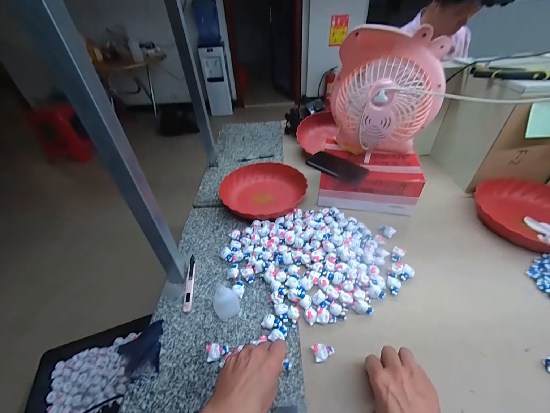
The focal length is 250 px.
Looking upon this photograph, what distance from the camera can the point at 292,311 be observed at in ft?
1.460

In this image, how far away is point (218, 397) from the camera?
0.987 ft

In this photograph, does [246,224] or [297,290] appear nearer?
[297,290]

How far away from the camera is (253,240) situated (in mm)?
585

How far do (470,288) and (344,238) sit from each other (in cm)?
26.0

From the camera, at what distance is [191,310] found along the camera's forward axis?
47.5cm

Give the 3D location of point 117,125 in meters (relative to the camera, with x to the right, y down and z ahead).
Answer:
(-0.217, -0.112, 0.339)

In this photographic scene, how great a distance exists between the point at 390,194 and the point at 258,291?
0.395 metres

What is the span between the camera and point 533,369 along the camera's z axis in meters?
0.381

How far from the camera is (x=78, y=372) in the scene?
681mm

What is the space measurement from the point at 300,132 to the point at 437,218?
0.515 metres

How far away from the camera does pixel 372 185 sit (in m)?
0.605

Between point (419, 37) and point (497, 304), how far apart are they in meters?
0.534

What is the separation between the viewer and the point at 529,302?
45.1 centimetres

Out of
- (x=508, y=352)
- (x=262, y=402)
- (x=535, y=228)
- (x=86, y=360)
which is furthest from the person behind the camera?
(x=86, y=360)

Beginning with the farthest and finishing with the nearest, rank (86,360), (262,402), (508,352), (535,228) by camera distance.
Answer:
1. (86,360)
2. (535,228)
3. (508,352)
4. (262,402)

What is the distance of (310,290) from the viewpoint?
49.0 centimetres

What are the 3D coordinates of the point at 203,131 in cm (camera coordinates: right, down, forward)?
(-22.6, -23.8, 77.7)

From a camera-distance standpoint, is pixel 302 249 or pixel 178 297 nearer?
pixel 178 297

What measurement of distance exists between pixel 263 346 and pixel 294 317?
0.097m

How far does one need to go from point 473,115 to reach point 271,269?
2.235 ft

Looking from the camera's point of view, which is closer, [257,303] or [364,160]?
[257,303]

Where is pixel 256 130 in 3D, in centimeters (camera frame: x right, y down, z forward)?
(-8.4, -33.8, 108.7)
